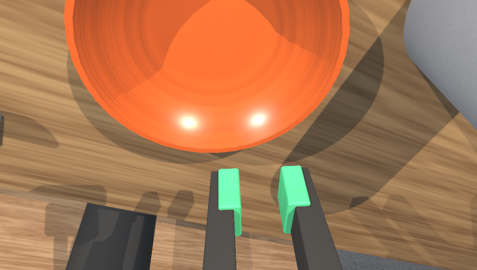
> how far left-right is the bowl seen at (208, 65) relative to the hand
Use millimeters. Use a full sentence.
The arm's lateral step to align the jaws with the bowl seen at (208, 65) is 20 millimeters to the left.
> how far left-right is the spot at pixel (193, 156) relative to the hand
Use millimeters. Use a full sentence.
The arm's lateral step to align the jaws with the spot at pixel (193, 156) is 35 millimeters to the left.
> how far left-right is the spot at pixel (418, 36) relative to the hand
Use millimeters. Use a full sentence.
The arm's lateral step to align the jaws with the spot at pixel (418, 36) is 83 millimeters to the right.
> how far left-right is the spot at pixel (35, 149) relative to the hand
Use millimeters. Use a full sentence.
The arm's lateral step to align the jaws with the spot at pixel (35, 149) is 137 millimeters to the left.
